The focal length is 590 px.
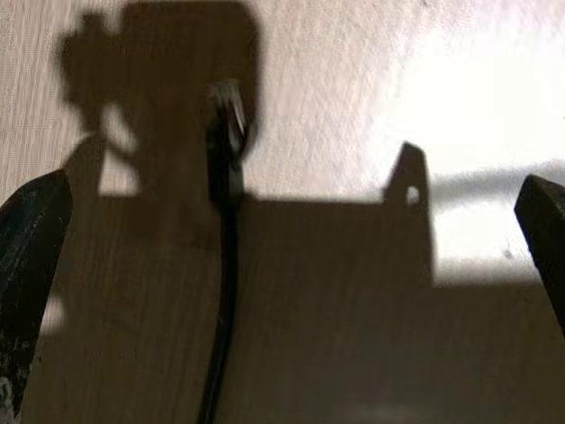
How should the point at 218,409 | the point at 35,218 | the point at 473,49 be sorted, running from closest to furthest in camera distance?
the point at 35,218 < the point at 473,49 < the point at 218,409

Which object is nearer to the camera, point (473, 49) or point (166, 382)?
point (473, 49)

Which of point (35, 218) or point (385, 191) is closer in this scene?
point (35, 218)

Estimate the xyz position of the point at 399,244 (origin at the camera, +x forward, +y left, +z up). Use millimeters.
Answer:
(213, -41, -12)

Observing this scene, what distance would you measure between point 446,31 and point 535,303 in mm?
100

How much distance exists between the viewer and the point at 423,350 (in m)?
0.22

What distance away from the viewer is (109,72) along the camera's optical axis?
21.2cm

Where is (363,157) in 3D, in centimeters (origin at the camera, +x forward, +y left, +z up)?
(20.8, -2.8, 1.9)

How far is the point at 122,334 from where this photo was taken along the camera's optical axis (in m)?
0.23

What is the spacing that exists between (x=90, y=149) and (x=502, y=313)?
0.16 metres

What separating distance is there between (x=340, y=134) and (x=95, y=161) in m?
0.09

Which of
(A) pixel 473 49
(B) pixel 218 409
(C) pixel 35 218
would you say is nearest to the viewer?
(C) pixel 35 218

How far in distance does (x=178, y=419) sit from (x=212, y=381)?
0.03 meters

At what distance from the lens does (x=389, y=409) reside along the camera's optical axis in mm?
224

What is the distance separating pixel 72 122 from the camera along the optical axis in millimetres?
217

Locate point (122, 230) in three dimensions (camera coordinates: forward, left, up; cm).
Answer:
(22.2, 6.2, -0.7)

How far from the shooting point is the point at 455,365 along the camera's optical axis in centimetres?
21.9

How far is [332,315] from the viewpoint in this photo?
22.0 centimetres

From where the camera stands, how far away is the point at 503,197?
206 millimetres

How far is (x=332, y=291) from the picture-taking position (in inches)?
8.59

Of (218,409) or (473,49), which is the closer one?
(473,49)

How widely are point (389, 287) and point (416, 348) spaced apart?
2.6 centimetres

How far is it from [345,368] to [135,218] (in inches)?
3.88
